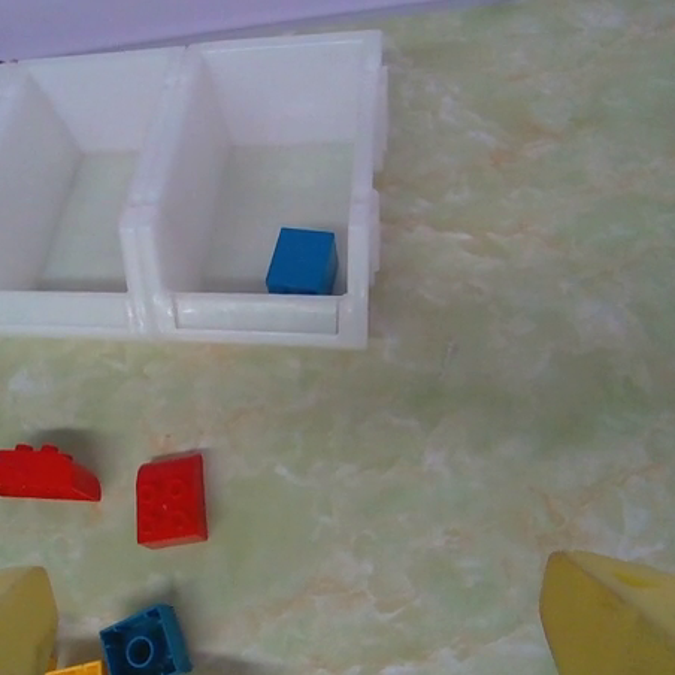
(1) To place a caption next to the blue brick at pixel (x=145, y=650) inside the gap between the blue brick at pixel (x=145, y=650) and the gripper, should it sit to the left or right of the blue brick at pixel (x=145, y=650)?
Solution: Right.
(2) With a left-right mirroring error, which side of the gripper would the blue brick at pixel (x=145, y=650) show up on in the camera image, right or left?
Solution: Right.
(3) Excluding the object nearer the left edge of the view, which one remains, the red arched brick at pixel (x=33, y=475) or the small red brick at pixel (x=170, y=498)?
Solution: The small red brick.
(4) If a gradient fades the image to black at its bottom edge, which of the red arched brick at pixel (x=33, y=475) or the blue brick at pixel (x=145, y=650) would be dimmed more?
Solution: The blue brick.
